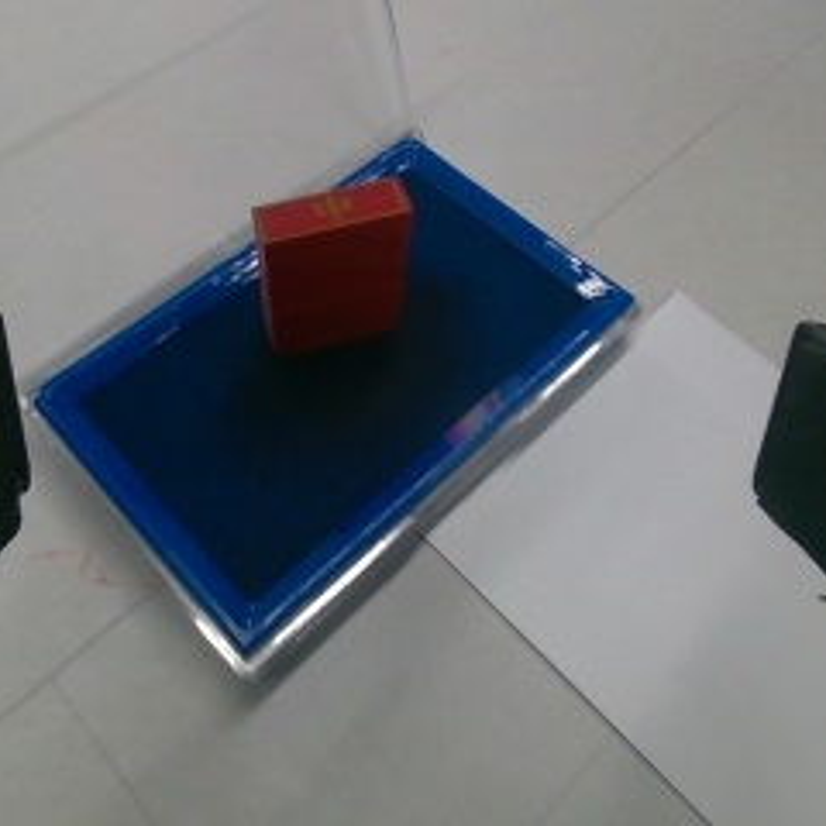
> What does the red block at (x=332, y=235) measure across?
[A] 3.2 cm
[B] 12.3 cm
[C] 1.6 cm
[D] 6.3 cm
[A] 3.2 cm
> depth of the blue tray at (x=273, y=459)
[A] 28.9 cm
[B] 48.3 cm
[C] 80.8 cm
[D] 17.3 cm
[D] 17.3 cm
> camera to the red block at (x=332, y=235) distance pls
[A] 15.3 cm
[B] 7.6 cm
[A] 15.3 cm
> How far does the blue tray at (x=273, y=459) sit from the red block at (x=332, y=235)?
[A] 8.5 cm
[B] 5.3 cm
[B] 5.3 cm
